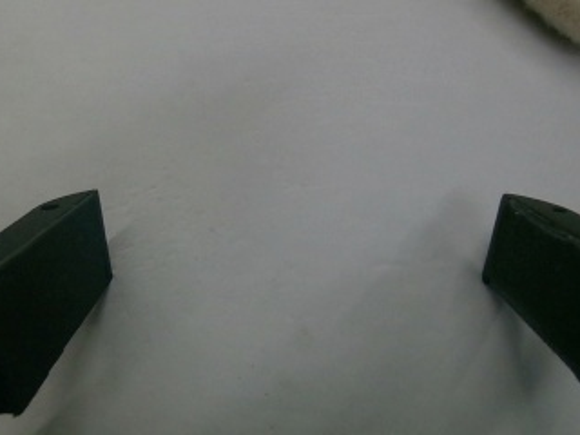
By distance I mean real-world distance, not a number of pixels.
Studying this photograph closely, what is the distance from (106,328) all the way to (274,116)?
2.87 inches

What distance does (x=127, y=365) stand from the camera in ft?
0.281

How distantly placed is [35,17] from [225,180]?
0.091 metres

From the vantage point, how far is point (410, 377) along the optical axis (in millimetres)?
89

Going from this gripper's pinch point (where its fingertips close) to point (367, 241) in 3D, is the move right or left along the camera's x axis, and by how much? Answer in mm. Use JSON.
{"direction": "right", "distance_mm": 20}

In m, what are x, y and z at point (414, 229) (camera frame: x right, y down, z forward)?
(0.032, 0.003, 0.104)

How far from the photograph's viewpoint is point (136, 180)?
105mm

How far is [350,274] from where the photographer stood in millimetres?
98

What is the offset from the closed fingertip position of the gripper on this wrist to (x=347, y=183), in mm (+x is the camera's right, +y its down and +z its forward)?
(16, -5, 1)

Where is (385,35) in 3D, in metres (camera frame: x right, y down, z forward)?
(0.032, -0.062, 0.135)

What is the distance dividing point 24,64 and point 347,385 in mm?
132

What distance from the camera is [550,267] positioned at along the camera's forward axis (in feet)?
0.230

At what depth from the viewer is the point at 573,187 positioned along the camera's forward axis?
0.114 metres

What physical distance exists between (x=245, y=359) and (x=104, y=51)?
4.12 inches

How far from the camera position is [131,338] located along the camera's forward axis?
0.289 feet

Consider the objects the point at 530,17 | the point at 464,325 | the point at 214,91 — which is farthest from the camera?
the point at 530,17

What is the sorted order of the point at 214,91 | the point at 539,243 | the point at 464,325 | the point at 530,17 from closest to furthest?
the point at 539,243
the point at 464,325
the point at 214,91
the point at 530,17

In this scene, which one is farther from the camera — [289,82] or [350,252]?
[289,82]

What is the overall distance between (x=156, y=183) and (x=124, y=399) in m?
0.053

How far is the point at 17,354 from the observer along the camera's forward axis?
0.058 metres

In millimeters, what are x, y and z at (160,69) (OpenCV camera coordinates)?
(-41, -46, 121)

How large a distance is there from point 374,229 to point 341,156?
2.3cm

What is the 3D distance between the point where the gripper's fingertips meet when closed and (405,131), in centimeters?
4.1

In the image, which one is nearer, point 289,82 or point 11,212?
point 11,212

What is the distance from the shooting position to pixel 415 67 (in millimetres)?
129

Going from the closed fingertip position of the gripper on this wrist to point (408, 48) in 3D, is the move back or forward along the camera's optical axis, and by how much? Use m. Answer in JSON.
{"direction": "forward", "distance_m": 0.025}
